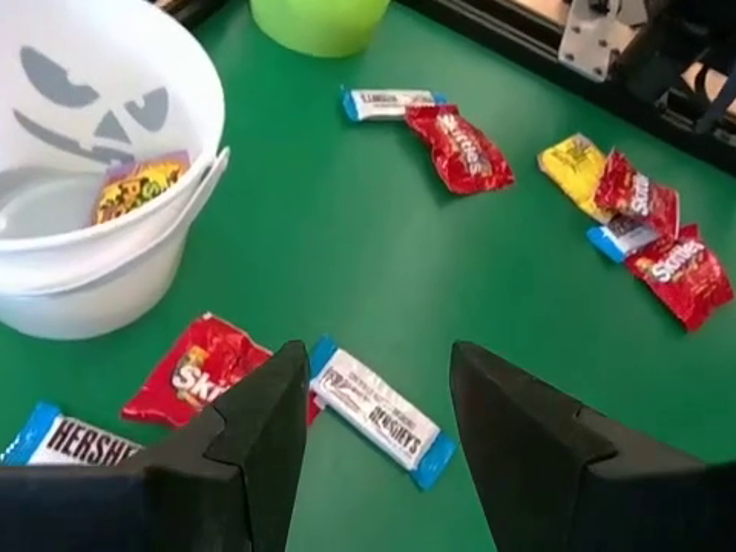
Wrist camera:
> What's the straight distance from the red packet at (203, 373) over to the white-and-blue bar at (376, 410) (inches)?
3.7
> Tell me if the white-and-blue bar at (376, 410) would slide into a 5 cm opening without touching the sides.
yes
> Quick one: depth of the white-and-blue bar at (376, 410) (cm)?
27.0
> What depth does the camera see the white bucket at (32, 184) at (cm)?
28.7
